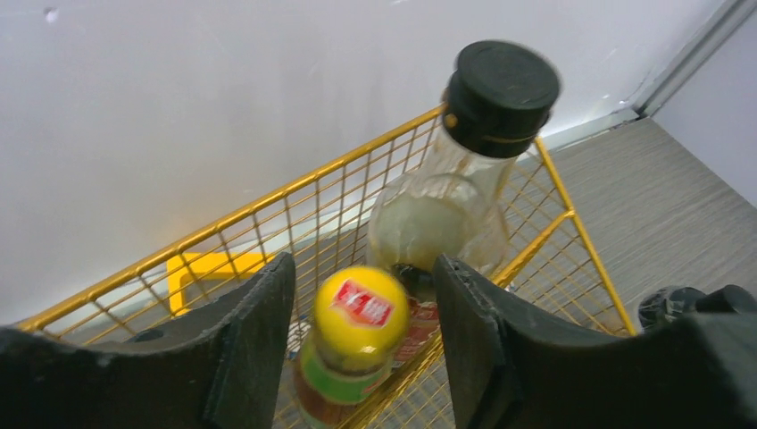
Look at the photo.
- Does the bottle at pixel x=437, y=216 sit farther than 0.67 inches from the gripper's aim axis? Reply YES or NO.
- YES
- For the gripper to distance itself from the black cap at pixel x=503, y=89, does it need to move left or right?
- left
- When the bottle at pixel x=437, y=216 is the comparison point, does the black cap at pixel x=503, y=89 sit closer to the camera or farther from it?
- closer
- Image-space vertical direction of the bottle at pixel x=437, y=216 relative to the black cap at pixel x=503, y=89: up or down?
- down
